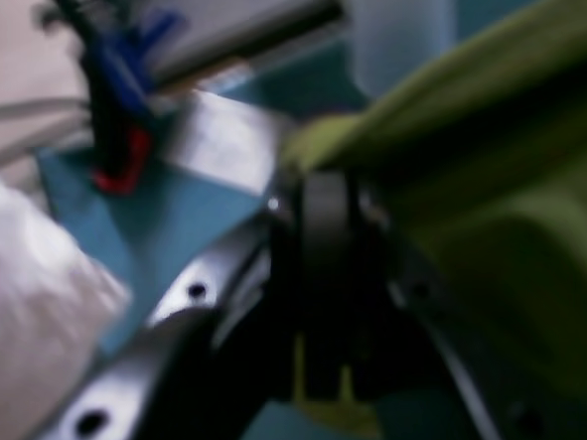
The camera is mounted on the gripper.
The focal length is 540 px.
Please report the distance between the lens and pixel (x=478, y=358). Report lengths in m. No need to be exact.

I'd estimate 0.07m.

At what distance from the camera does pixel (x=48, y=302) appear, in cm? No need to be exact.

30cm, roughly.

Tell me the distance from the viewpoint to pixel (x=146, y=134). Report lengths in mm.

Pixel (x=146, y=134) sits about 452mm away.

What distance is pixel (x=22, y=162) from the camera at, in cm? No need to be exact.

48cm, roughly.

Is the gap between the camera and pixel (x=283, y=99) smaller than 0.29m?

nope

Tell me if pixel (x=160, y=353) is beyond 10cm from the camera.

nope

